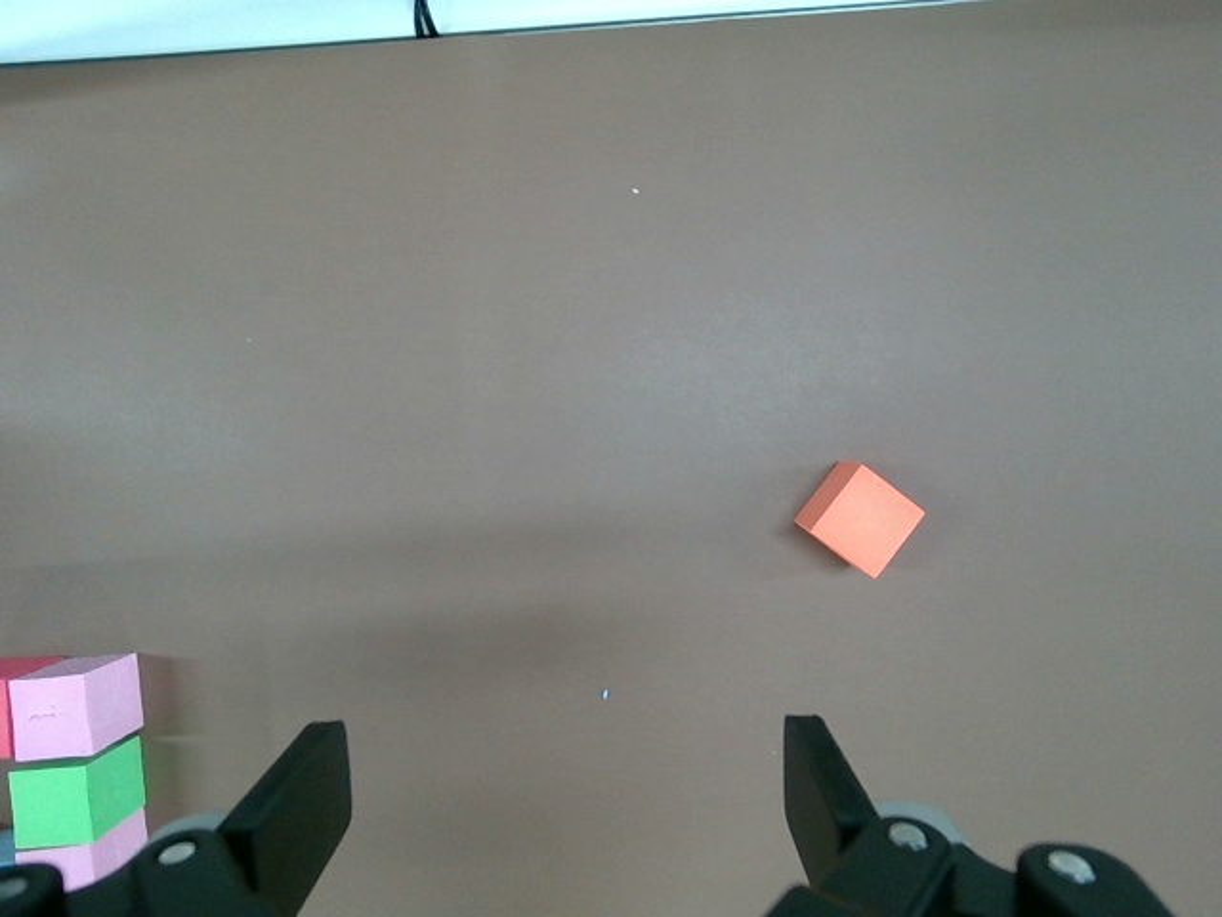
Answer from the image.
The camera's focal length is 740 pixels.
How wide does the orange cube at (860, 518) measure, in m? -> 0.077 m.
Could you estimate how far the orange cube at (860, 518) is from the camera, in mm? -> 534 mm.
